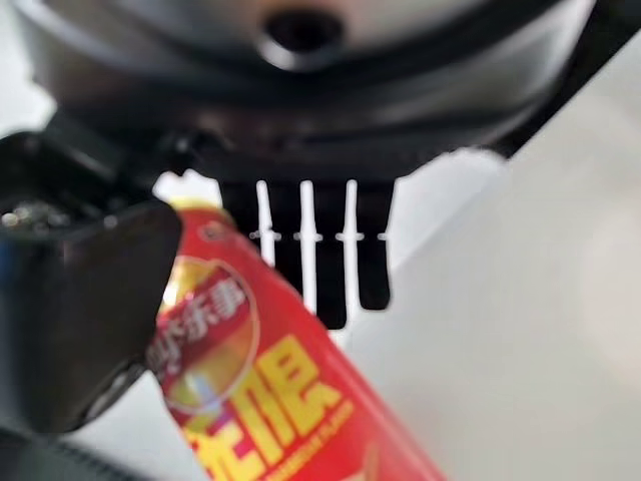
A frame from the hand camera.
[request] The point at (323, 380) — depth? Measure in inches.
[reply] approx. 3.2 inches
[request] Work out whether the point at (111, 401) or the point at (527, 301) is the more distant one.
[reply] the point at (527, 301)
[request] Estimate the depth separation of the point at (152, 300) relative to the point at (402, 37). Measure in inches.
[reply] approx. 1.3 inches
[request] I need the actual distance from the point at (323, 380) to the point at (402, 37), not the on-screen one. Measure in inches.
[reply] approx. 3.0 inches
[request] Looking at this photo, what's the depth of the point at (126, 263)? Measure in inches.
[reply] approx. 2.4 inches
